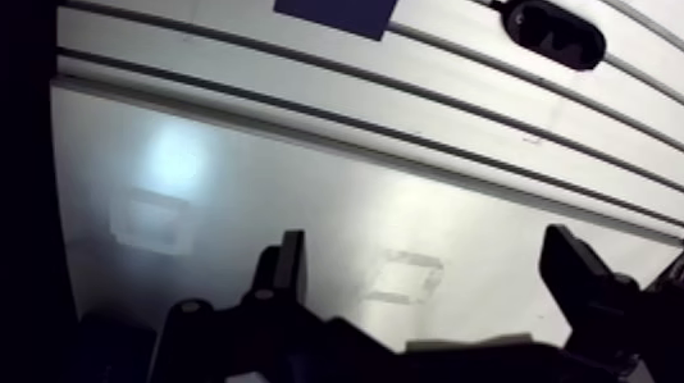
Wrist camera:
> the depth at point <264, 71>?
approximately 40.8 cm
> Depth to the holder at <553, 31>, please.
approximately 35.5 cm
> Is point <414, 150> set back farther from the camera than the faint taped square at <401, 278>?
no
